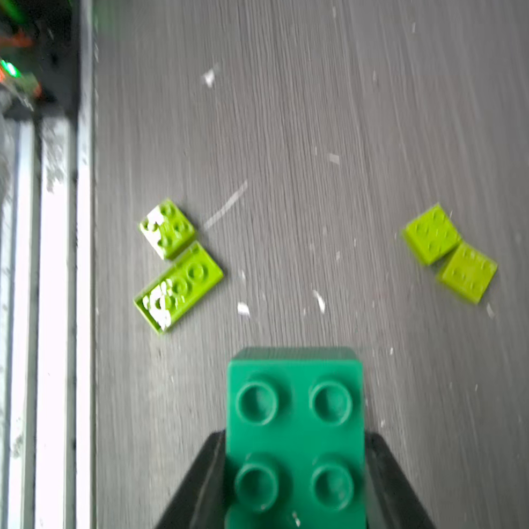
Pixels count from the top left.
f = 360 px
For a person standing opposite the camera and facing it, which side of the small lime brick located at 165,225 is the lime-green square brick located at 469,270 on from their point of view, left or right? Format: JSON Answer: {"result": "left"}
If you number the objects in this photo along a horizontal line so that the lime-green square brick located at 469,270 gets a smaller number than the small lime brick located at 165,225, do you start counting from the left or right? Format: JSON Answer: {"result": "right"}
